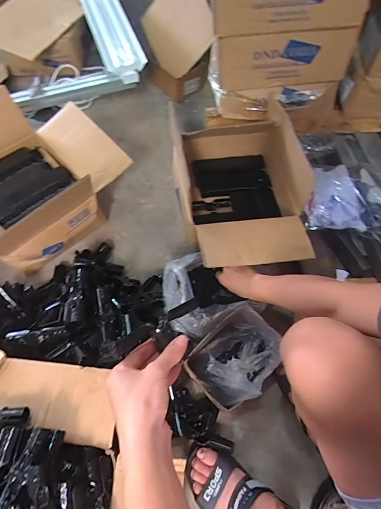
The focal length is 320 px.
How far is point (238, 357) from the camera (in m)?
0.693
